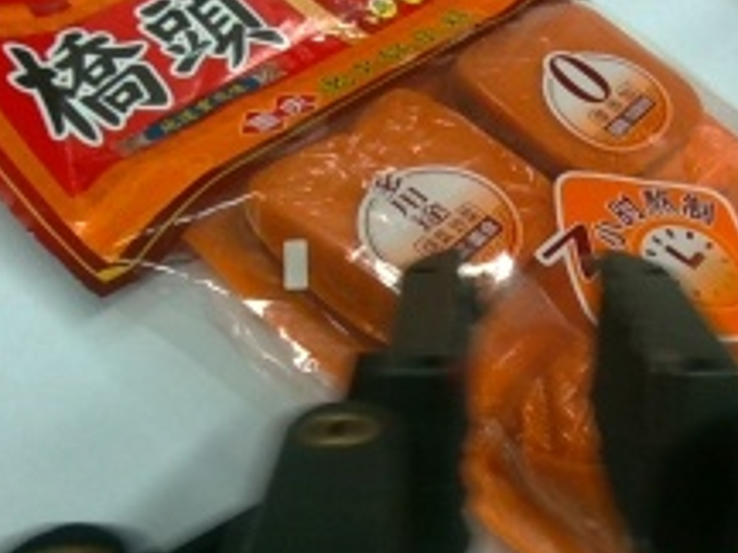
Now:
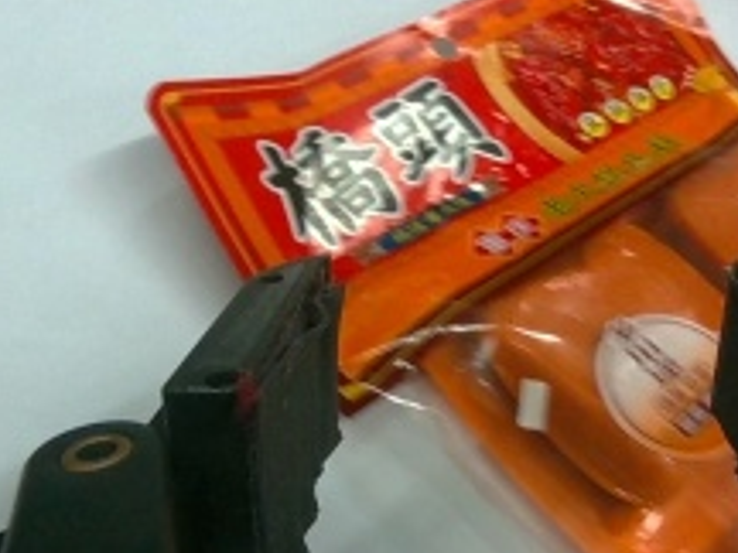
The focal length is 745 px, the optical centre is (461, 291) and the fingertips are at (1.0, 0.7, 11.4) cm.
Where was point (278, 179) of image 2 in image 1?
[29, 80]
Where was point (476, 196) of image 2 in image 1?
[253, 82]
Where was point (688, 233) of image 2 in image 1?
[472, 95]
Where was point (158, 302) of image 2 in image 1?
out of view
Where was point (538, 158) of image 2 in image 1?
[321, 42]
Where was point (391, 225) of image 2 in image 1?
[158, 117]
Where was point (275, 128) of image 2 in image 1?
[27, 31]
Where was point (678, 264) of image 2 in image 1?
[454, 120]
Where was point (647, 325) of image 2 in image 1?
[414, 177]
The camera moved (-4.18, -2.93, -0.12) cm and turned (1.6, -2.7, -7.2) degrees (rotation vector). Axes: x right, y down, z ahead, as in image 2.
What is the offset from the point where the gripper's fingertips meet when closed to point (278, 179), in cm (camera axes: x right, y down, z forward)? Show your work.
In image 1: (29, 80)
Lens distortion: small
Without the rotation = (29, 80) rotated by (-1.6, 2.7, 7.2) degrees = (105, 59)
Parallax in x = 105 - 278 = -173 px
Pixels from centre = 105 - 461 = -356 px
Depth = (focal length * move right - pixels from centre * move ahead) / parallax = (745 * (-4.18) - (-356) * (-0.12)) / (-173) = (-3114.1 - 42.72) / (-173) = -3156.82 / (-173) = 18.2 cm
Right of the camera = (x - centre x) * depth / focal length = (278 - 461) * 18.2 / 745 = -4.5 cm
Down from the camera = (y - centre y) * depth / focal length = (179 - 291) * 18.2 / 745 = -2.7 cm
Offset = (right, down, depth) - fingertips = (-4.5, -2.7, 18.2) - (1.0, 0.7, 11.4) = (-5.5, -3.4, 6.8) cm
Is that point where the fingertips would close? no
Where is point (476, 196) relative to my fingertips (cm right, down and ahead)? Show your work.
In image 1: (253, 82)
Lens distortion: small
Without the rotation = (253, 82) rotated by (-1.6, 2.7, 7.2) degrees = (318, 85)
Parallax in x = 318 - 476 = -158 px
Pixels from centre = 318 - 461 = -143 px
Depth = (focal length * move right - pixels from centre * move ahead) / parallax = (745 * (-4.18) - (-143) * (-0.12)) / (-158) = (-3114.1 - 17.16) / (-158) = -3131.26 / (-158) = 19.8 cm
Right of the camera = (x - centre x) * depth / focal length = (476 - 461) * 19.8 / 745 = 0.4 cm
Down from the camera = (y - centre y) * depth / focal length = (196 - 291) * 19.8 / 745 = -2.5 cm
Offset = (right, down, depth) - fingertips = (0.4, -2.5, 19.8) - (1.0, 0.7, 11.4) = (-0.6, -3.2, 8.4) cm
Is that point where the fingertips would close? no
